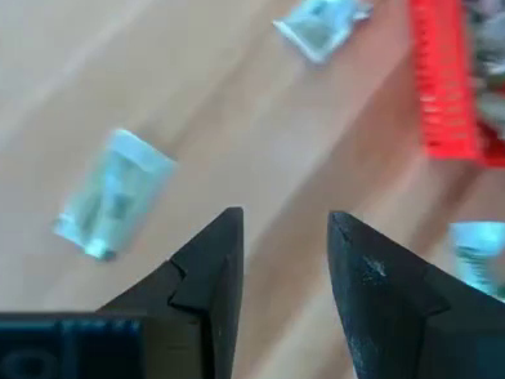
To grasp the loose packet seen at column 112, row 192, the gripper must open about 4 cm.
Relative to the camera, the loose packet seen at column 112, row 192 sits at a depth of 22 cm.
